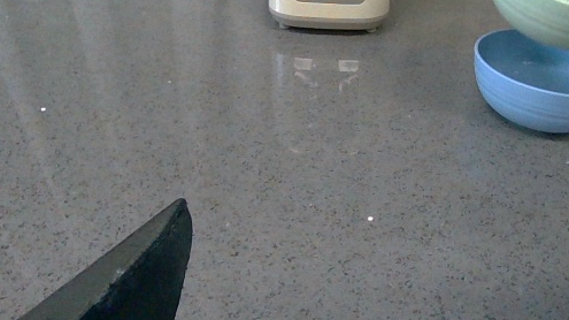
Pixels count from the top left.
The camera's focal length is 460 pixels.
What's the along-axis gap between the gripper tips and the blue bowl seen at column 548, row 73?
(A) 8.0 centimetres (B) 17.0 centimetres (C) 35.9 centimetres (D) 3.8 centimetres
(C)
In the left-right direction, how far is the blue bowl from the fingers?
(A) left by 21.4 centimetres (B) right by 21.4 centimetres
(B)
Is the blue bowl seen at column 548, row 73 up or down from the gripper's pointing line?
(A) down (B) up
(A)
